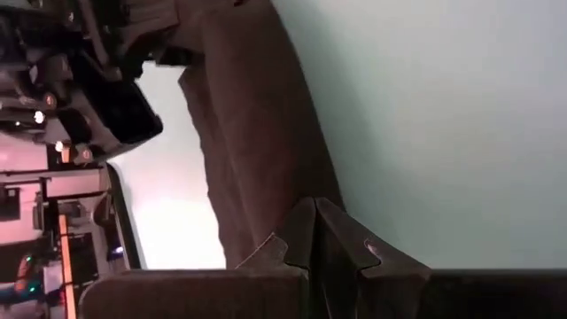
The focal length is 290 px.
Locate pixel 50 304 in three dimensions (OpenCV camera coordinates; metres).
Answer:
(-2.325, 1.422, 2.804)

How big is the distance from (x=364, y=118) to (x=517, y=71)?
2.40 inches

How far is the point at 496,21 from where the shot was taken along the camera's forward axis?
97 millimetres

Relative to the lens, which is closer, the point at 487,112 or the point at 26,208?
the point at 487,112

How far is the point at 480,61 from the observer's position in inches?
3.97

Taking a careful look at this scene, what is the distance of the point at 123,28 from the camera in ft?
0.525

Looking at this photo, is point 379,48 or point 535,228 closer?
point 535,228

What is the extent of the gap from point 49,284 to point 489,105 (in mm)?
3905

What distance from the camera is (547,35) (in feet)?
0.286

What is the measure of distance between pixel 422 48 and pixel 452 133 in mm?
37

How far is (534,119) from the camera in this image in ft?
0.295

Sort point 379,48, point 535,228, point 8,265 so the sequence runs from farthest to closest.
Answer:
point 8,265 > point 379,48 > point 535,228

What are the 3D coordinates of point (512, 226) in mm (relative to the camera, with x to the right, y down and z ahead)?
(76, 22, 95)

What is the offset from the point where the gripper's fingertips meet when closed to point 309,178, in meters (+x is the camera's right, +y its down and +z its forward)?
(0.000, -0.011, 0.014)

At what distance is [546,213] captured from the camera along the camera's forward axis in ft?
0.289

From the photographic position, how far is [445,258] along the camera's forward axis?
11.2cm

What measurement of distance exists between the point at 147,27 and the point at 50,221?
3.830m

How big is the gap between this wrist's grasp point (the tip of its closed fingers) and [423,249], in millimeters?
51

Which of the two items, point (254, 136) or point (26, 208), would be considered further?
point (26, 208)

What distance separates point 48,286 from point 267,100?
12.570 feet

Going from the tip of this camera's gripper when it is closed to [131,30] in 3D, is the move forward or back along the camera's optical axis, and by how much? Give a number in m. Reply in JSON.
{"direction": "forward", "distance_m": 0.051}

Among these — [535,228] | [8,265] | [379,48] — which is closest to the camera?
[535,228]

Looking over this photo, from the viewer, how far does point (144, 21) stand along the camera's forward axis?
0.526 ft

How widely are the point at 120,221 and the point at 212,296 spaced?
573 mm

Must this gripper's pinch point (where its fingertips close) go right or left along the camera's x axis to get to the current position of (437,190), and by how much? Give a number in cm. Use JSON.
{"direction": "right", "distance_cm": 5.0}

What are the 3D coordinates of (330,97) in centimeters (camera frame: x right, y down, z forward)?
(2.5, -3.4, 15.7)

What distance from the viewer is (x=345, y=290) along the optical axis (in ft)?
0.220
